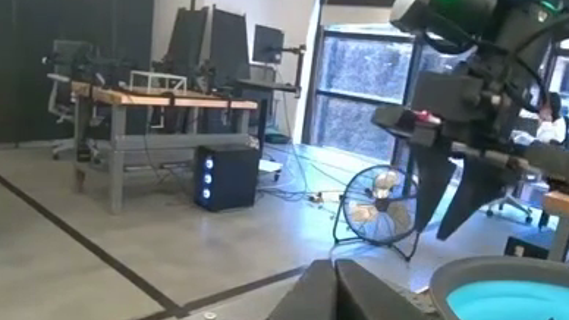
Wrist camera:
Query: Which one is deeper in the image, pixel x=8, y=143 or pixel x=123, y=281? Tell me briefly.
Result: Of the two, pixel x=123, y=281 and pixel x=8, y=143, the farther is pixel x=8, y=143.
Query: Of the two, pixel x=327, y=295 and pixel x=56, y=251, which one is farther back? Tell me briefly.
Result: Looking at pixel x=327, y=295 and pixel x=56, y=251, the one further back is pixel x=56, y=251.
Query: Estimate how far pixel x=59, y=5 lies from pixel x=56, y=251 in the physical scene. Use m. Round it. Tell me briefly.
Result: distance from pixel x=56, y=251 to pixel x=59, y=5 is roughly 2.7 meters
Query: Could you estimate how far pixel x=230, y=96 is from the camera, in m? Round it. Tell me briefly.
Result: In camera coordinates, pixel x=230, y=96 has a depth of 3.9 meters.
Query: Tell me the distance from the viewpoint to pixel x=59, y=5. Use m. Round it. Tell me briefly.
Result: Relative to the camera, pixel x=59, y=5 sits at a depth of 4.5 meters.
Query: distance camera pixel x=35, y=91
Use m. Round it. Tell me briefly.
Result: The distance from the camera to pixel x=35, y=91 is 4.5 meters.
